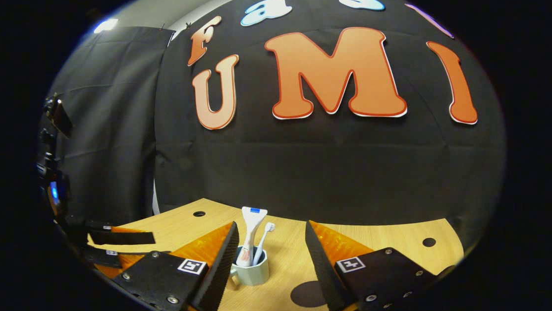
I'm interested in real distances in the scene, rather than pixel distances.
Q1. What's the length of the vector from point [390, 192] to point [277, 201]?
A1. 34.7 cm

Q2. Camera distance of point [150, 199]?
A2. 66.0 cm

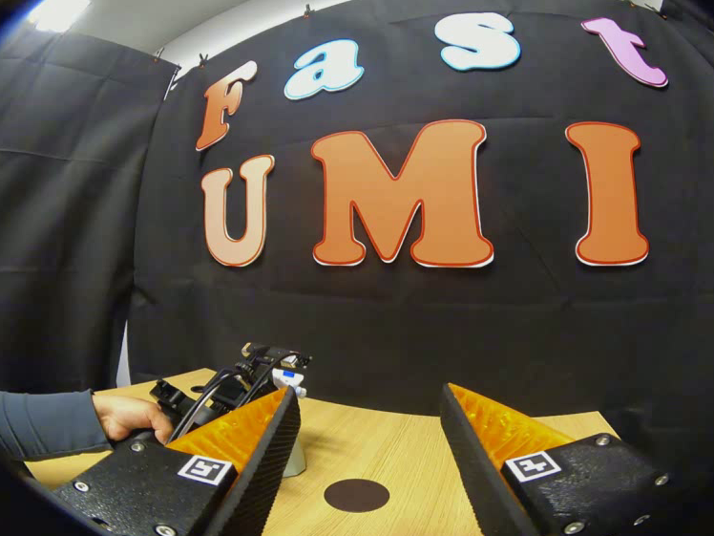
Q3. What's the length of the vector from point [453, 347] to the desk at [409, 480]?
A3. 27.9 cm

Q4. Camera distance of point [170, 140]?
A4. 81.1 cm

